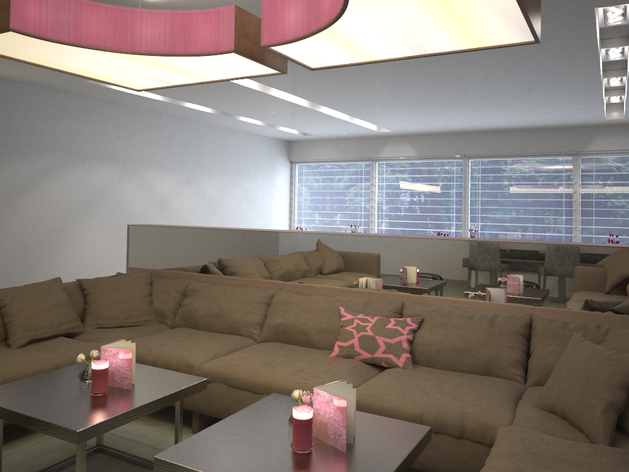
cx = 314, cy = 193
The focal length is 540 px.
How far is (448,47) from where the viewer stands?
2464mm

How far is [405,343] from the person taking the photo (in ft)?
8.70

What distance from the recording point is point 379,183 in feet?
33.3

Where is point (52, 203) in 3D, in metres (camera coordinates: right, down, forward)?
(-3.10, 0.12, 6.43)

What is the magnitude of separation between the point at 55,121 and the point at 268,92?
2.55 metres

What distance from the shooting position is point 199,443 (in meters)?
1.73

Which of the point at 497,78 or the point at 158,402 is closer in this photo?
the point at 158,402

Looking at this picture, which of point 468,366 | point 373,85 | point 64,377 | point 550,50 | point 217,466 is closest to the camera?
point 217,466

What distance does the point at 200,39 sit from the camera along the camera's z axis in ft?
8.66

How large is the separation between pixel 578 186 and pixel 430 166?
96.5 inches

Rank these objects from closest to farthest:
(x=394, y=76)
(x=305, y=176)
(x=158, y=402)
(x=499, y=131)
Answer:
(x=158, y=402)
(x=394, y=76)
(x=499, y=131)
(x=305, y=176)

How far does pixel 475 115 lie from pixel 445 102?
3.74 feet

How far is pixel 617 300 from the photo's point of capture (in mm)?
2576

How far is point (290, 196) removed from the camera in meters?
11.2

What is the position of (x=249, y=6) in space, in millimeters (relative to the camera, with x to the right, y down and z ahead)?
(-437, -1248, 3630)

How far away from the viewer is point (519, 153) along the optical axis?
8.97m

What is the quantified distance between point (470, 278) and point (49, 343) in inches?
91.2

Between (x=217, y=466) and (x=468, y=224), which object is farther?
(x=468, y=224)

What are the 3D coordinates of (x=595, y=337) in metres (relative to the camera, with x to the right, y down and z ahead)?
(1.22, 0.63, 2.36)

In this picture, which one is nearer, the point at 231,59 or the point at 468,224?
the point at 231,59

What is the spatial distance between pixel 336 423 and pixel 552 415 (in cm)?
90

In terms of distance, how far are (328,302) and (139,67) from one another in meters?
1.65

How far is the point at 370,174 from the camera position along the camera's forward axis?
10393 millimetres
